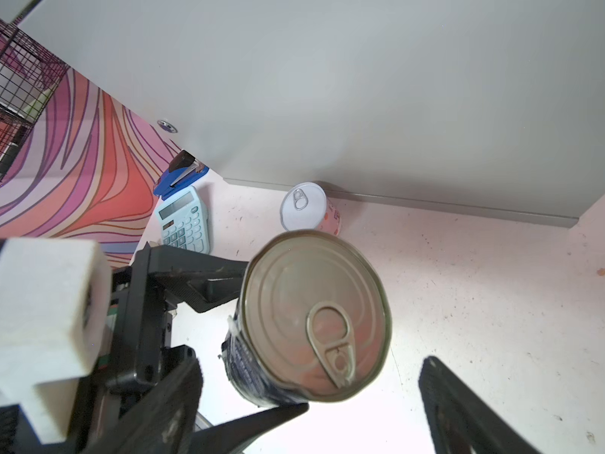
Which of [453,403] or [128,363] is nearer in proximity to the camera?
[453,403]

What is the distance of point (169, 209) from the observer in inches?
21.99

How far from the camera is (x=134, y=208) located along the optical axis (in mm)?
686

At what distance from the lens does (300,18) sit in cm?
15.7

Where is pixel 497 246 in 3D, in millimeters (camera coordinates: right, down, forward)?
(222, 20, 282)

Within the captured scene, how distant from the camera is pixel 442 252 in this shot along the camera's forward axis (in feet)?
1.008

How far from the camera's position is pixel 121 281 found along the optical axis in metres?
0.153

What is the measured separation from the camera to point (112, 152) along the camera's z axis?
626mm

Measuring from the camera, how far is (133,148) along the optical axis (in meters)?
0.661

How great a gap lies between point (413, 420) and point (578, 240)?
0.244m

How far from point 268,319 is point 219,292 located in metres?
0.095

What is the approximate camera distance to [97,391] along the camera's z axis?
12.2cm

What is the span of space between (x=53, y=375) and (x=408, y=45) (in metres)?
0.211

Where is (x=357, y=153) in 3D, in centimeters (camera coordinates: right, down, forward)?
(5.9, -7.5, 27.3)

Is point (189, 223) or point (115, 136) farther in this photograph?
point (115, 136)

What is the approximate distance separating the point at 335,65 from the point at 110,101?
65.9cm

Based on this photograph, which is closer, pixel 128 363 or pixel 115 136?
pixel 128 363
